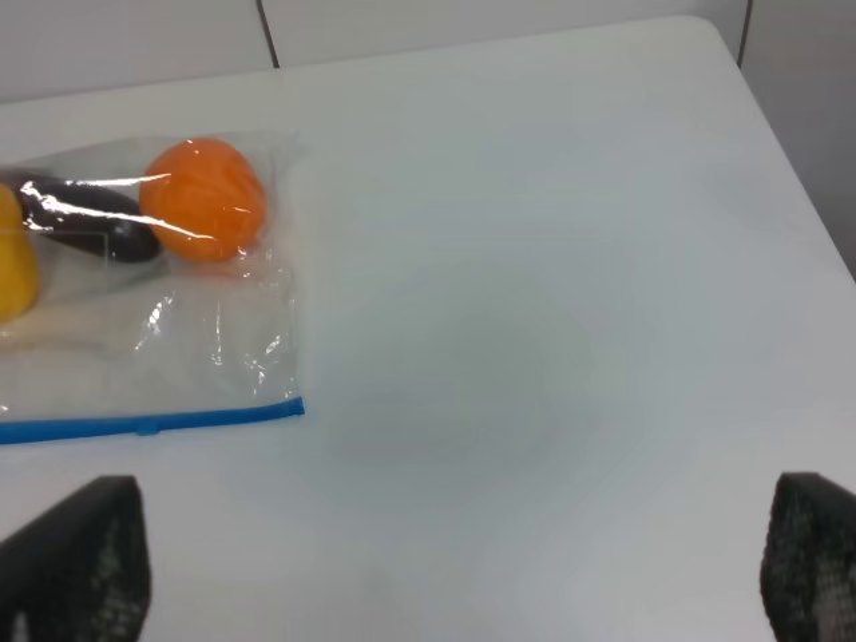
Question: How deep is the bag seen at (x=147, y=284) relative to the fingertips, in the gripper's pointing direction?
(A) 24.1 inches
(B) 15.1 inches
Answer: (B)

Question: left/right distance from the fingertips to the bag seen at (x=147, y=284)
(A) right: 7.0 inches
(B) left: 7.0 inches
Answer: (B)

